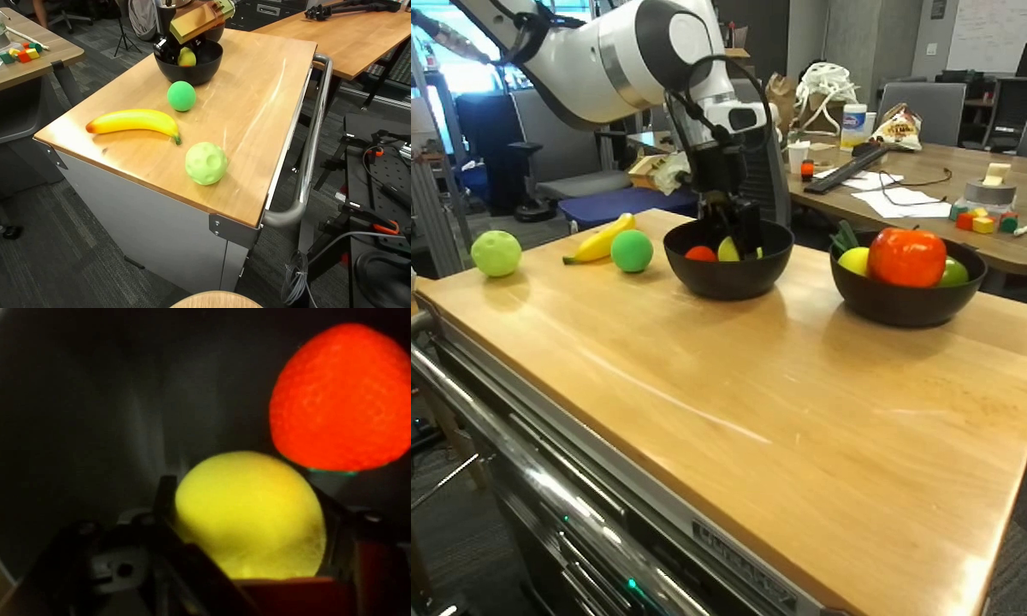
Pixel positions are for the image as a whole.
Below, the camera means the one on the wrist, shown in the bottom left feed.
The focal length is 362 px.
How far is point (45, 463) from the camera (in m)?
0.143
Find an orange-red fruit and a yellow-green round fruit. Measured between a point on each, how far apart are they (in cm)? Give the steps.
Orange-red fruit: pixel (347, 402), depth ~ 11.9 cm
Yellow-green round fruit: pixel (250, 516), depth ~ 12.2 cm
Gap across the image ~ 4.8 cm
Depth gap = 12.2 - 11.9 = 0.3 cm
Straight-line distance = sqrt(gap across the image**2 + depth gap**2) = sqrt(4.8**2 + 0.3**2) = 4.8 cm
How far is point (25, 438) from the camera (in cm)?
13.0
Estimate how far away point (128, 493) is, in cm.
18.0
